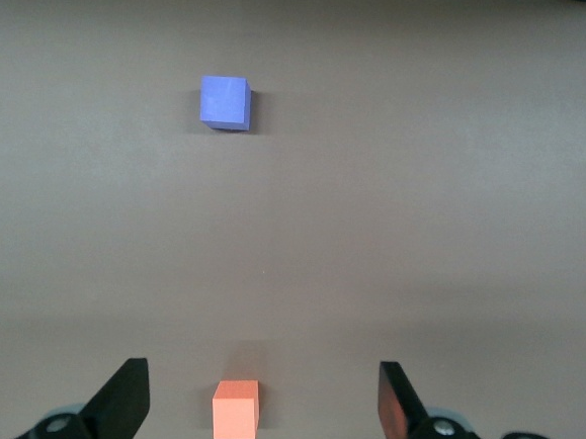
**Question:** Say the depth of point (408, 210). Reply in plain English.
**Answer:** Seen from the camera, point (408, 210) lies at a depth of 0.599 m.

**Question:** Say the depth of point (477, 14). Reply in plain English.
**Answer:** Seen from the camera, point (477, 14) lies at a depth of 0.579 m.

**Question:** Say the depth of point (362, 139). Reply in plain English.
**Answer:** Seen from the camera, point (362, 139) lies at a depth of 0.592 m.

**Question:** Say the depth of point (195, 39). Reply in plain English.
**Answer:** Seen from the camera, point (195, 39) lies at a depth of 0.583 m.

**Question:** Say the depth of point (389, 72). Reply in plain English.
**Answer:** Seen from the camera, point (389, 72) lies at a depth of 0.585 m.

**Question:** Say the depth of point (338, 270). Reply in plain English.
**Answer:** Seen from the camera, point (338, 270) lies at a depth of 0.605 m.

